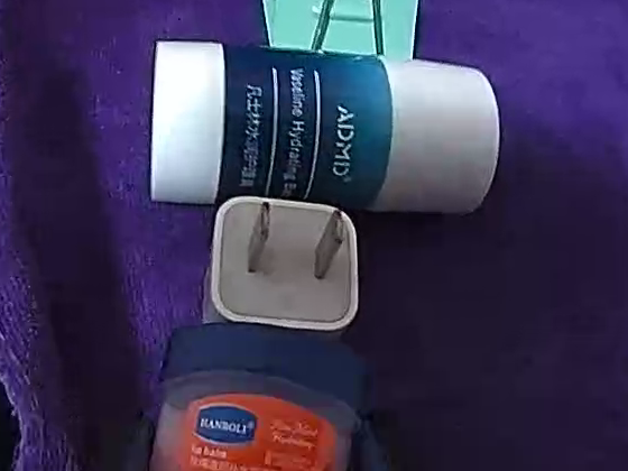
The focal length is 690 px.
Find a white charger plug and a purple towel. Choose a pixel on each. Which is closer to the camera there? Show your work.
White charger plug: pixel (287, 269), depth: about 12.7 cm
Purple towel: pixel (545, 174), depth: about 18.1 cm
Comparison: 12.7 < 18.1
Closer: white charger plug
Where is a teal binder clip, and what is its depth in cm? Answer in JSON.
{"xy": [343, 6], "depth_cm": 17.7}
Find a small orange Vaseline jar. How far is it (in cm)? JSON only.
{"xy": [248, 465], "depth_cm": 10.7}
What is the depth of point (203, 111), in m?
0.13
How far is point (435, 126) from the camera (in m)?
0.14
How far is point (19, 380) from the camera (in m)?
0.11
